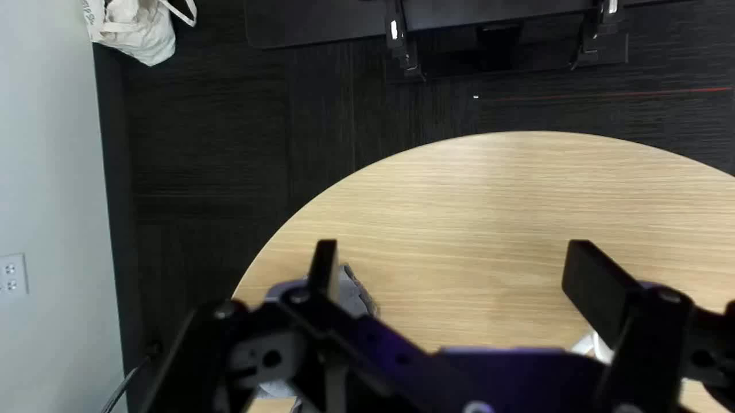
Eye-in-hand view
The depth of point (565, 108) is 1160 mm.
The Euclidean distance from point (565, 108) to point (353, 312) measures 926 mm.
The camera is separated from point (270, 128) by 1394 mm.
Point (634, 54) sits 1102 mm from the camera.
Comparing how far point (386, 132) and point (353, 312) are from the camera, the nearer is point (353, 312).
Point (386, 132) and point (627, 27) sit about 692 mm from each other.
